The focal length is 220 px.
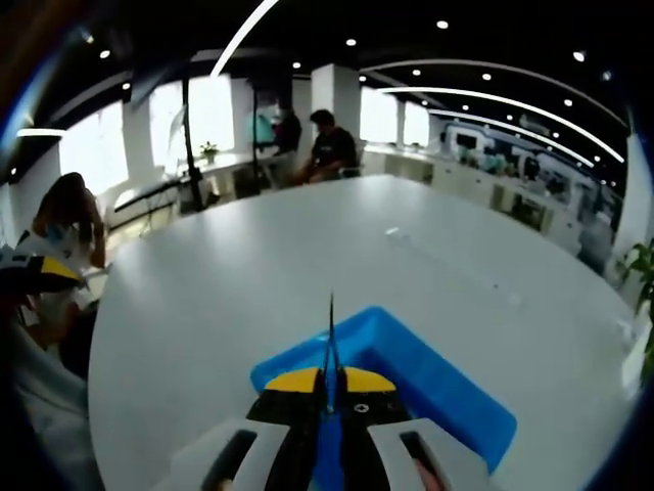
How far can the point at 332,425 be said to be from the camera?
0.14 metres

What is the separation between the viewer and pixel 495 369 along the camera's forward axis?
0.558 feet

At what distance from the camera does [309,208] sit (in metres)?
0.56

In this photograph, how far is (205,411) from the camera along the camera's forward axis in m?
0.14

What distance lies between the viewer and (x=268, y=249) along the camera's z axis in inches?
15.10

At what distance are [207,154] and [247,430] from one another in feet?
9.94

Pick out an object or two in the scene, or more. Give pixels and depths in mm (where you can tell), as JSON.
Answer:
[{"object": "tweezers", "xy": [331, 339]}, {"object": "container", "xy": [439, 393], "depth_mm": 140}]

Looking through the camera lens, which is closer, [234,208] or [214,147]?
[234,208]

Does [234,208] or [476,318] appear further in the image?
[234,208]

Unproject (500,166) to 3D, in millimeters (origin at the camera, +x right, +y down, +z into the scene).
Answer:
(3507, -1953, 3122)

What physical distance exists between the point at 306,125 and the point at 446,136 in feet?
11.27

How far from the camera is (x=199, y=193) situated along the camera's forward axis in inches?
28.52

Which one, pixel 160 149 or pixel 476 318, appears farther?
pixel 160 149

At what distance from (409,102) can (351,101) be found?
7.246 ft

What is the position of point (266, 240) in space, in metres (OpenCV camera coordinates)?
(-0.123, -0.039, 0.409)

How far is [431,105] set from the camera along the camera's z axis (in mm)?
4046

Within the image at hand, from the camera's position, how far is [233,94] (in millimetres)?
2676

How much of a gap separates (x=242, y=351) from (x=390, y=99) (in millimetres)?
5467
